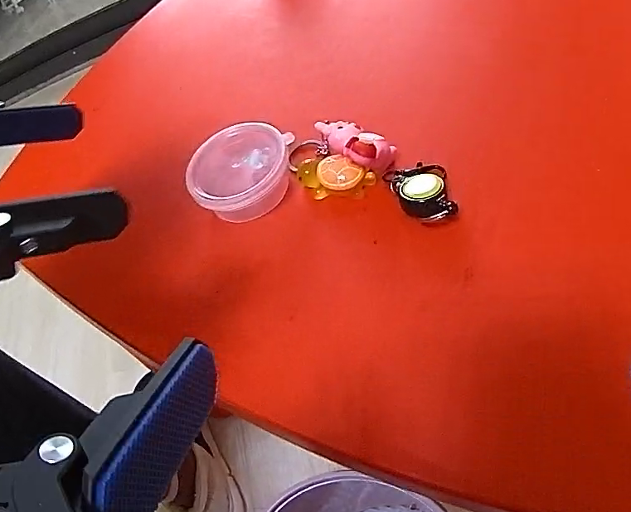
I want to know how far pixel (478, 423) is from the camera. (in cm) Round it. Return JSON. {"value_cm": 19}
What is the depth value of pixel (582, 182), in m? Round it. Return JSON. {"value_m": 0.23}
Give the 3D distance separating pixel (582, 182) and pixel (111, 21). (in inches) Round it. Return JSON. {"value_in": 64}
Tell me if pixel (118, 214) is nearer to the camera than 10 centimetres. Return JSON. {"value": false}
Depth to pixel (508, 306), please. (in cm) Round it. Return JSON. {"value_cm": 21}
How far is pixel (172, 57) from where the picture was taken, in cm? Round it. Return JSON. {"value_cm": 41}
